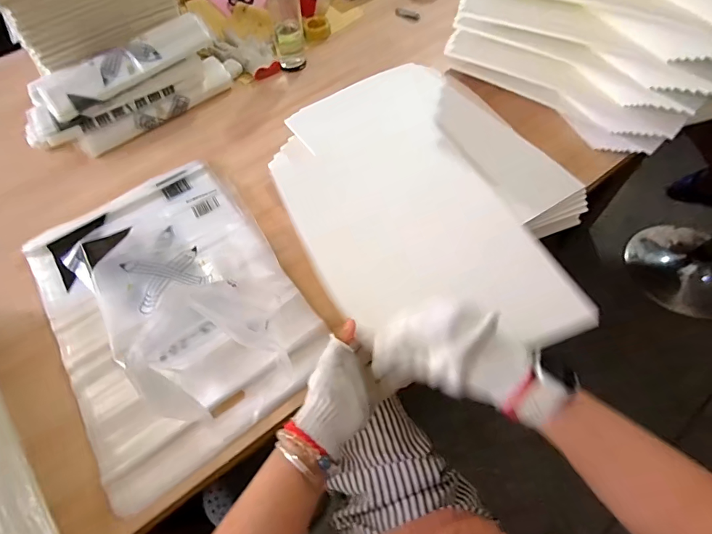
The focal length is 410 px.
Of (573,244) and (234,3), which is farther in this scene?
(573,244)

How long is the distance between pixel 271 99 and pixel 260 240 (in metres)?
0.417

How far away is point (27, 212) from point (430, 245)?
0.884 metres

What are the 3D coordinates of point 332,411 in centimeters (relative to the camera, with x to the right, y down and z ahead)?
(-2.5, 14.2, 40.3)

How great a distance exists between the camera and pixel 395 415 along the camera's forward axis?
600 mm

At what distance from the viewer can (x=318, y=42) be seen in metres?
0.978

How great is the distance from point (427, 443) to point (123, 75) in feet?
2.809

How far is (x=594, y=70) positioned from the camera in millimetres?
694

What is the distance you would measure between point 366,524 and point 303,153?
569 millimetres

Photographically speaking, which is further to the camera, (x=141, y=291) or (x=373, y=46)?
(x=373, y=46)

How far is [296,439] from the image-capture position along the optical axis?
385 mm

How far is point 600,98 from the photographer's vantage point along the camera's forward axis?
2.345ft

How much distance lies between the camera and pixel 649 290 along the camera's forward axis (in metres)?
1.608

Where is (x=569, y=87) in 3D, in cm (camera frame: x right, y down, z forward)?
(37.3, -31.9, 74.4)

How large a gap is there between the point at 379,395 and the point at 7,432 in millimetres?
479

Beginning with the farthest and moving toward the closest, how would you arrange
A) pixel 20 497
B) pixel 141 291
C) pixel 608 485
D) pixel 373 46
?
pixel 373 46, pixel 141 291, pixel 20 497, pixel 608 485

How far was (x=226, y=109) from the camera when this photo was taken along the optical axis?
87.4 cm

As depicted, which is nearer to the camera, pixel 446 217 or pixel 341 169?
pixel 446 217

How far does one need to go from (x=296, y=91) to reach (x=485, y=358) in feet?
2.562

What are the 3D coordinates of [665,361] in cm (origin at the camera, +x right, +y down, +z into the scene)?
(116.2, 35.6, 166.1)

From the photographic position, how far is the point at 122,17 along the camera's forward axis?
795mm

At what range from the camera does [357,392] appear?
1.442 ft

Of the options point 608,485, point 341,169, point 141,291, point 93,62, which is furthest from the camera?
point 93,62
